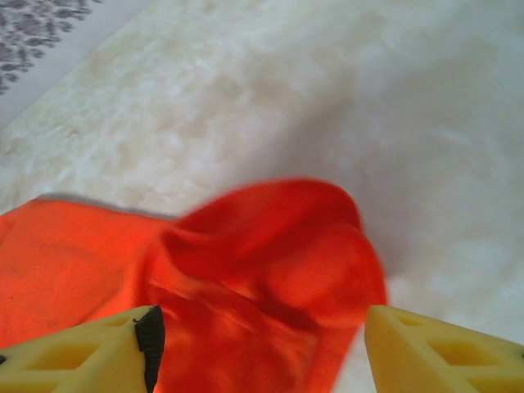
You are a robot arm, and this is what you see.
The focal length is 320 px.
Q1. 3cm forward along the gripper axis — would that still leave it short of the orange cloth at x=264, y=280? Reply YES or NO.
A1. YES

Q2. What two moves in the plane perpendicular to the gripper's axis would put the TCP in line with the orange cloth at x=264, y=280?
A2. right: 0.1cm and down: 5.4cm

